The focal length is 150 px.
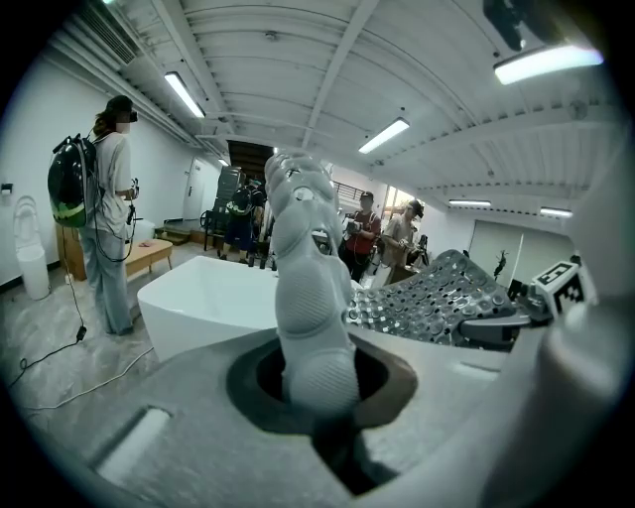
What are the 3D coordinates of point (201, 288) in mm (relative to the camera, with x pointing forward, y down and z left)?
(603, 169, 547)

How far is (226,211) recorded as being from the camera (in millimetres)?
2691

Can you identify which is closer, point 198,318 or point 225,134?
point 198,318

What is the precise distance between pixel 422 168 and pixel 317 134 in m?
2.155

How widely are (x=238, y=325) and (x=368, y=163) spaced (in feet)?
11.910

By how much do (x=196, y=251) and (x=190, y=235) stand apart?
0.697 meters

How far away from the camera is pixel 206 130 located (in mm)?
2055

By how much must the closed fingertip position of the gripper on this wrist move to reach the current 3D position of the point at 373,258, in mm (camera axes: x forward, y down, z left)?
(1728, 18, -714)

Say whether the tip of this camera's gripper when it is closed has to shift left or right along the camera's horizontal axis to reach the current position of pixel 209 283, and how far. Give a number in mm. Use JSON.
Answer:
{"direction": "left", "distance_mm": 554}

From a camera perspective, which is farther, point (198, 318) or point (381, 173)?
point (381, 173)

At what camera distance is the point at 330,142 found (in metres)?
2.470

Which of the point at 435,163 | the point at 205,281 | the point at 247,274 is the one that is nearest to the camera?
the point at 205,281

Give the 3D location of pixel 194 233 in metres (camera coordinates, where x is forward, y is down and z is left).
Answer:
(2.533, -0.389, 2.462)

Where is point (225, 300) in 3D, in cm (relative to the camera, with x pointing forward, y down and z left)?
(57.8, 20.6, 39.6)

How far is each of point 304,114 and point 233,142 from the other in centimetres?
182.0

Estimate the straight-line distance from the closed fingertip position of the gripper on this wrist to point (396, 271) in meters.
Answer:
1.739

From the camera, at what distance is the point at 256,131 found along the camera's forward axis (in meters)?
2.300

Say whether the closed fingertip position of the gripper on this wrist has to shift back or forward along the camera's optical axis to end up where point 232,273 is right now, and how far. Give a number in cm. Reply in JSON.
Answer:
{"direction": "forward", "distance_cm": 74.3}

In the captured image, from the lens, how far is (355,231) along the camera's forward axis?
5.573ft

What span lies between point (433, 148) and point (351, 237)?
2.004m

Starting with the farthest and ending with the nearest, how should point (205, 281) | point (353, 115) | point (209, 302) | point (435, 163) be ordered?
1. point (435, 163)
2. point (353, 115)
3. point (205, 281)
4. point (209, 302)

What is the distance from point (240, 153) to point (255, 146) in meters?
0.416

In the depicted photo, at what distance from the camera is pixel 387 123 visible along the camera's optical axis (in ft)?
5.161

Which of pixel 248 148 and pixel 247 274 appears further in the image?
pixel 248 148

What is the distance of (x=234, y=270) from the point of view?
91.0cm

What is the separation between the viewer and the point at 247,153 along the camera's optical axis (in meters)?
2.828

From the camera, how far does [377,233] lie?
175.6cm
